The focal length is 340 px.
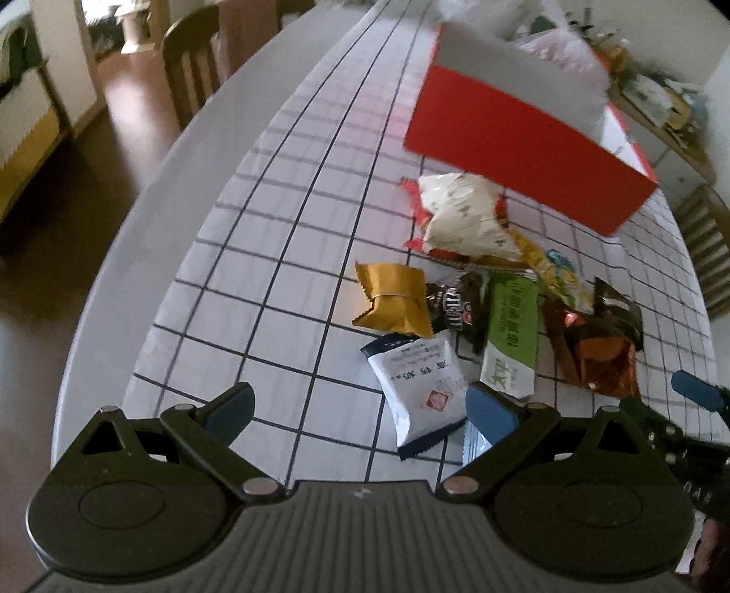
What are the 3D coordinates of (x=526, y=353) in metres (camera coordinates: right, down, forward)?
(0.119, 0.035, 0.224)

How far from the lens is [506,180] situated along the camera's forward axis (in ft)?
1.058

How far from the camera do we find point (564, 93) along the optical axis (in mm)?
362

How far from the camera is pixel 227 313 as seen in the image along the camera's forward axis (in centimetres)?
22.3

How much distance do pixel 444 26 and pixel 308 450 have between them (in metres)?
0.500

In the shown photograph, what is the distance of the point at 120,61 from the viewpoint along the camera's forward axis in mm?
1709

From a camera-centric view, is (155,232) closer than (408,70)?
Yes

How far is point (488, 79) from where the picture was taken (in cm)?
38.9

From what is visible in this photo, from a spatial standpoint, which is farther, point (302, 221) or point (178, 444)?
point (302, 221)

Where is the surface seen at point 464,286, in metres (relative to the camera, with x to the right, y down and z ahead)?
(0.065, -0.011, 0.208)

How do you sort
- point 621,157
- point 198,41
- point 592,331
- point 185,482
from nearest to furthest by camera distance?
point 185,482
point 592,331
point 621,157
point 198,41

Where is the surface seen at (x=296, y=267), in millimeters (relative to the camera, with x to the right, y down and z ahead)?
(-47, -27, 248)

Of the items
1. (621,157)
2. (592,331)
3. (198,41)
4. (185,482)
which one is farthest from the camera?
(198,41)

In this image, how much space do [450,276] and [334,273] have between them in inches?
3.61

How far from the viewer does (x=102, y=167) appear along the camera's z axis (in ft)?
3.965

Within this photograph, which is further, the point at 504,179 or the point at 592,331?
the point at 504,179

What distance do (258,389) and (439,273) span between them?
161 mm

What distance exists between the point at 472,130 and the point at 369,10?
1.983 ft

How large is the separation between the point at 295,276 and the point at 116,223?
1315mm

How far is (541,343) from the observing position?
0.832ft

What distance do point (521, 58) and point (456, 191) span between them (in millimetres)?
341

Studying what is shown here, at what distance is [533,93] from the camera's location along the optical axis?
38.2 centimetres

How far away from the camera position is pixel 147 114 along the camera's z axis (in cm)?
141.6
